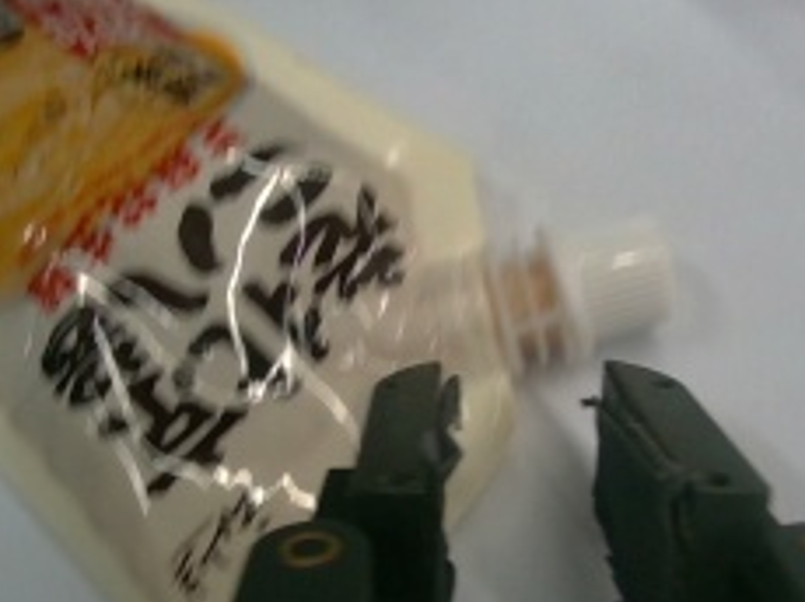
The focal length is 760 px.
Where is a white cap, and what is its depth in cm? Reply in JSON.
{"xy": [610, 264], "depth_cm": 12.9}
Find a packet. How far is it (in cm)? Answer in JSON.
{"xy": [145, 236], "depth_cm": 12.5}
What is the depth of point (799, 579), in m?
0.063
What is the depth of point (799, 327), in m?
0.132
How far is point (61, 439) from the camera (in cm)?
11.9
